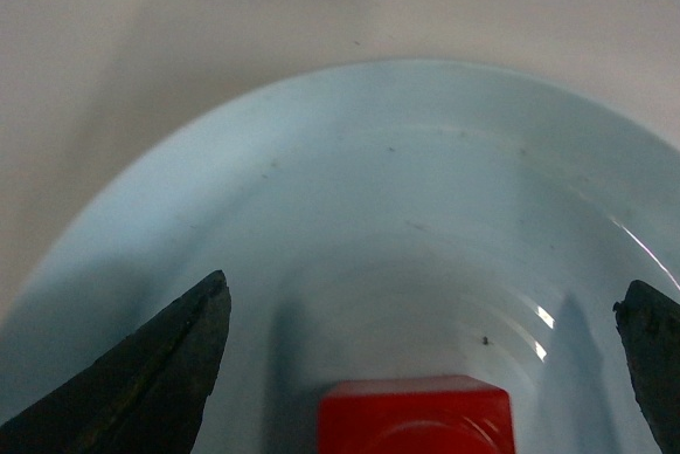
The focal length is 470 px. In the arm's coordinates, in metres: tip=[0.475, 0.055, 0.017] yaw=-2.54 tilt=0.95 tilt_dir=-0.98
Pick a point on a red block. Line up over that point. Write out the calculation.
Red block: pixel (417, 417)
Going straight down, the gripper lands at: (419, 299)
Gap right in the picture ≈ -0.003 m
Gap up in the picture ≈ -0.025 m
Picture right, in the arm's axes = (cos(yaw), sin(yaw)) = (cos(-2.54), sin(-2.54)) = (-0.824, -0.566)
Picture up, in the arm's axes = (-sin(yaw), cos(yaw)) = (0.566, -0.824)
Move = gap right × picture right + gap up × picture up = -0.003 × (-0.824, -0.566) + (-0.025) × (0.566, -0.824) = (-0.012, 0.022) m
Goal = tip + move = (0.475, 0.055) + (-0.012, 0.022) = (0.463, 0.077) m
Distance to move = √((-0.012)² + 0.022²) = 0.025 m
Lined up to begin with (within 0.02 m)? 0.025 ≥ 0.02, so no
